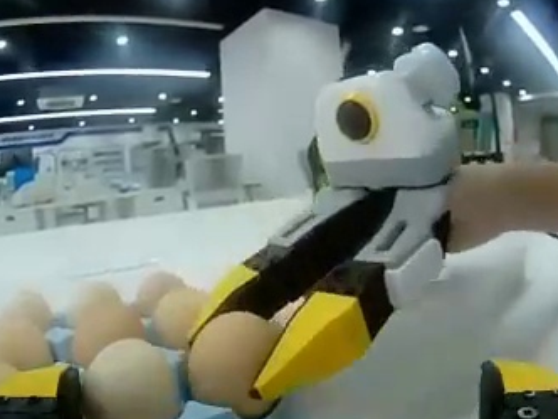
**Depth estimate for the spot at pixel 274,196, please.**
Depth: 11.4 feet.

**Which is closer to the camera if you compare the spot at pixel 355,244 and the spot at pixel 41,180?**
The spot at pixel 355,244 is nearer the lens.

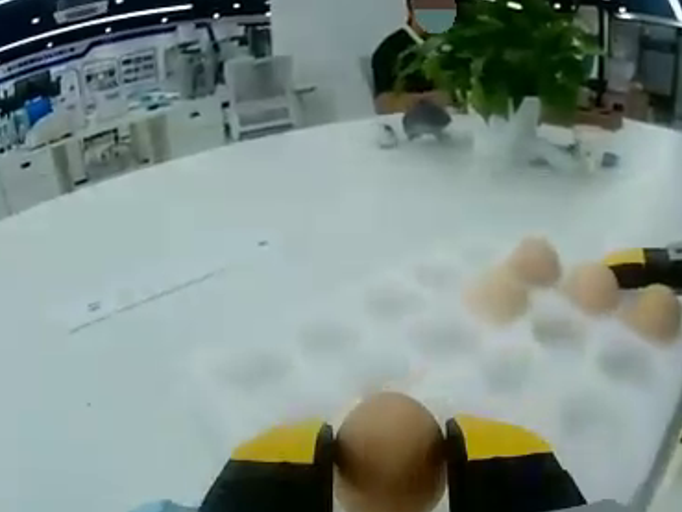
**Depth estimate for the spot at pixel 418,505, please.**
Depth: 0.3 feet.

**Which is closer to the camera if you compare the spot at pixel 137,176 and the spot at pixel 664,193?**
The spot at pixel 664,193 is nearer the lens.

